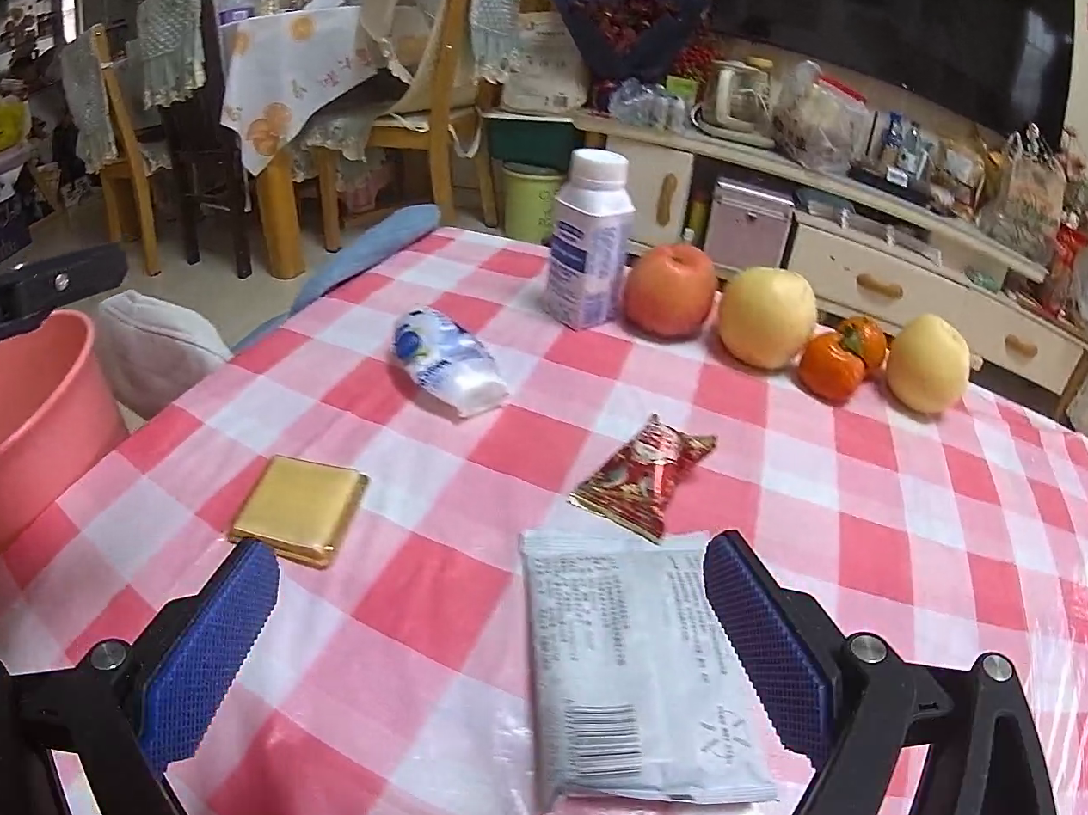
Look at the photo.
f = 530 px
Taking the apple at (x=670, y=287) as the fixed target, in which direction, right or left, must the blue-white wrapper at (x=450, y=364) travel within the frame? Right.
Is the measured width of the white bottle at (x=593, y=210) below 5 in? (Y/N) Y.
